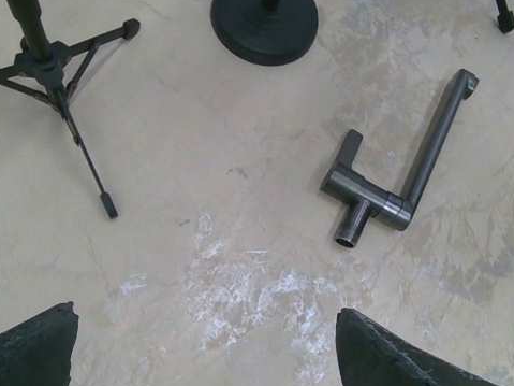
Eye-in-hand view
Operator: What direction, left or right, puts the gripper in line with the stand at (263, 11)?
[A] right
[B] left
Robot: [A] right
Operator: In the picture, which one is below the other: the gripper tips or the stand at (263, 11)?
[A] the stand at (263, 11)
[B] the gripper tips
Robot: [B] the gripper tips
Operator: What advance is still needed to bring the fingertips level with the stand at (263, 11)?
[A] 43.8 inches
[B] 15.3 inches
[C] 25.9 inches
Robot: [B] 15.3 inches
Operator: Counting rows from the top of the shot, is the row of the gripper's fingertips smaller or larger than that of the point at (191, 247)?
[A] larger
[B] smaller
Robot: [A] larger
